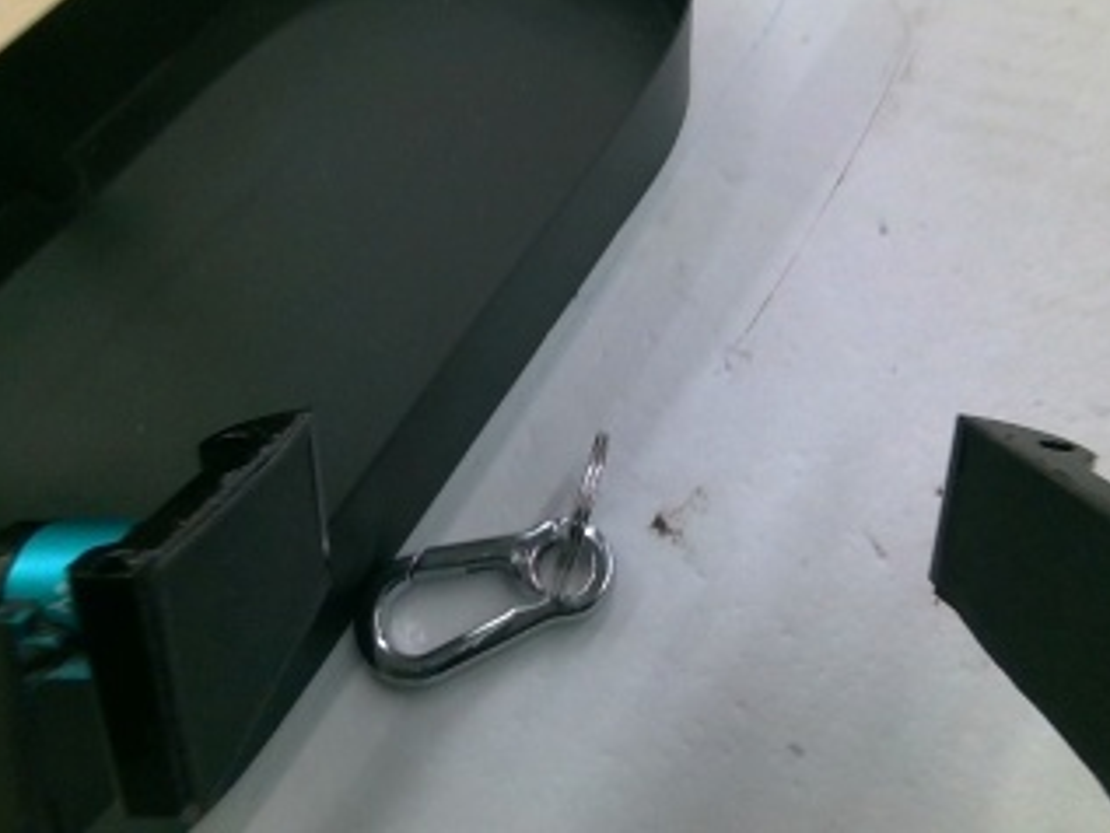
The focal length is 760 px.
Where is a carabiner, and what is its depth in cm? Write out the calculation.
Location: (565, 540)
Edge pixels: (370, 660), (591, 525)
Size in the image = √((591 − 370)² + (660 − 525)²) = 259 px
Physical size ≈ 4.7 cm
Distance from the camera = focal length × physical size ÷ size in the image = 760 × 4.7 ÷ 259 = 13.8 cm
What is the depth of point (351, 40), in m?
0.219
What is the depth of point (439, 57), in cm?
21.1
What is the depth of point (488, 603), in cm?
14.0
